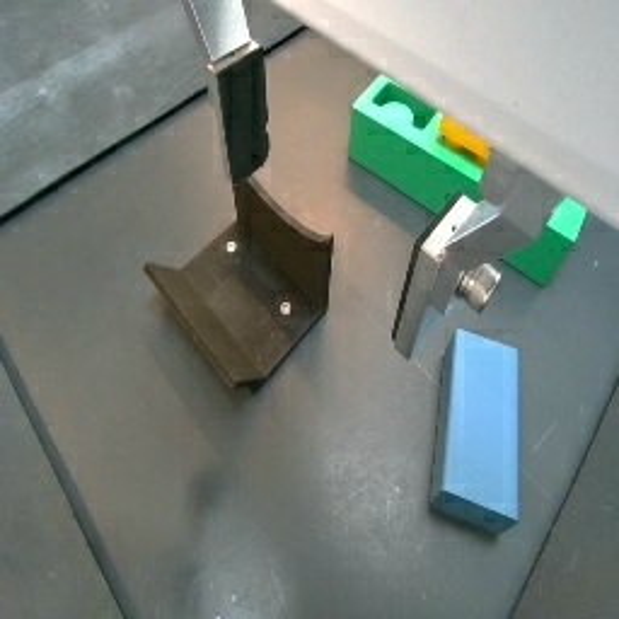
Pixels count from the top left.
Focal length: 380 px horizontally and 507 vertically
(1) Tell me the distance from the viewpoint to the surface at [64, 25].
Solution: 407 mm.
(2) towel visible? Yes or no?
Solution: No.
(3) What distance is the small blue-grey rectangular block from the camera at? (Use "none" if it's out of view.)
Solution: 265 mm.
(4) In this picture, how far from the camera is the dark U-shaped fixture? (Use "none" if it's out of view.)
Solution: 342 mm.
